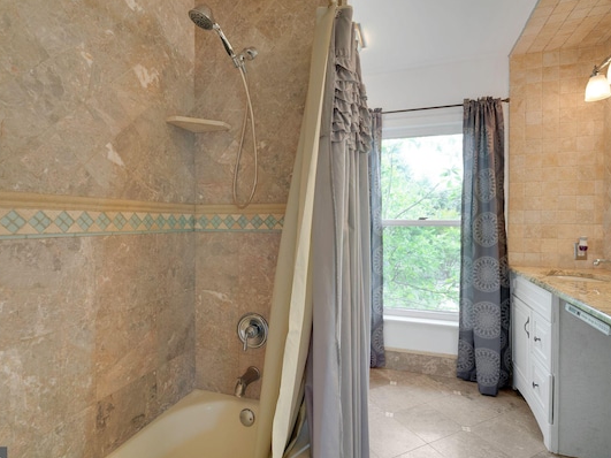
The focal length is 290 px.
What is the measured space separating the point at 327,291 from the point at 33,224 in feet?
2.90

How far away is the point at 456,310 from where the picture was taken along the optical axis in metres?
2.72

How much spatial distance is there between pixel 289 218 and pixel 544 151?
2.46m

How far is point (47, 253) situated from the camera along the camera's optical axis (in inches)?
33.3

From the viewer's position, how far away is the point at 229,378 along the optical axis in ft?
4.73

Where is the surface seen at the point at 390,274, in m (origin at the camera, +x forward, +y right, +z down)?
(2.88, 0.82, 0.44)

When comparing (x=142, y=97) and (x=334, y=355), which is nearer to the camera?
(x=334, y=355)

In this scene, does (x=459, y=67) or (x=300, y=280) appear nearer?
(x=300, y=280)

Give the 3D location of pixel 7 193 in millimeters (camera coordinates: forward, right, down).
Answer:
(751, -795, -94)

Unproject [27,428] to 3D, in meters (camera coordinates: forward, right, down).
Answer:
(0.79, -0.78, 0.56)

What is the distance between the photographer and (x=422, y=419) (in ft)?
6.56

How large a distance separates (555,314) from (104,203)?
228cm

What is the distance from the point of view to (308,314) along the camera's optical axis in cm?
98

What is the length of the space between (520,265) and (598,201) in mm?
697

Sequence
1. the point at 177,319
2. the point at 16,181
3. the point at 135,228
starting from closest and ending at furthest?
1. the point at 16,181
2. the point at 135,228
3. the point at 177,319

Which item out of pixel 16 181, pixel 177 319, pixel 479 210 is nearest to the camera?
pixel 16 181

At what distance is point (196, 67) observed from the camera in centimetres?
146

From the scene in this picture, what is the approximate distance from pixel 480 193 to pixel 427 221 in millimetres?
486

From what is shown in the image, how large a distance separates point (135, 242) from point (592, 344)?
2366mm

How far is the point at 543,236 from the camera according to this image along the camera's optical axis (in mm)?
2386

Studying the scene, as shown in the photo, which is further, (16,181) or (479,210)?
(479,210)

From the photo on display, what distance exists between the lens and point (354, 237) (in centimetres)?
110

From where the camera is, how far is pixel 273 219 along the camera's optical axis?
138 cm
